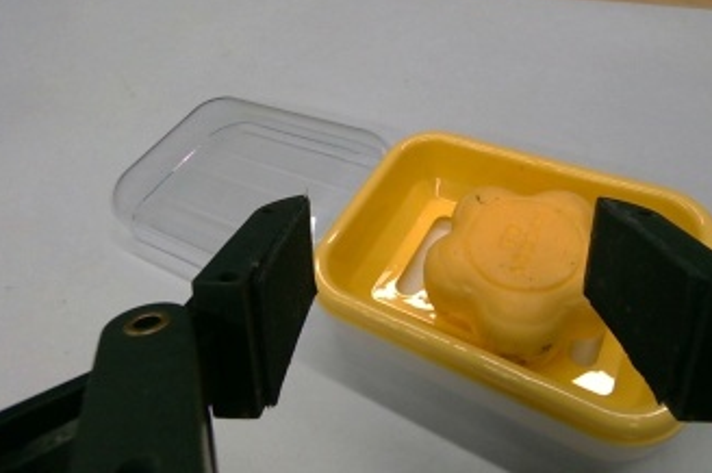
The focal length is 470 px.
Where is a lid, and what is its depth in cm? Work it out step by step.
Pixel: (248, 152)
Opposite edges: (118, 214), (375, 134)
Size in the image = √((375 - 118)² + (214 - 134)²) = 269 px
True size ≈ 14.7 cm
Distance = focal length × true size / size in the image = 470 × 14.7 / 269 = 25.7 cm
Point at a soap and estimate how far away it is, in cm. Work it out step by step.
Pixel: (504, 267)
Opposite edges: (499, 354), (511, 192)
Size in the image = √((511 - 499)² + (354 - 192)²) = 162 px
True size ≈ 5.5 cm
Distance = focal length × true size / size in the image = 470 × 5.5 / 162 = 16.0 cm
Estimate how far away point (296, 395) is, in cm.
17.9
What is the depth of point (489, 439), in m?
0.160
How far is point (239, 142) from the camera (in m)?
0.278
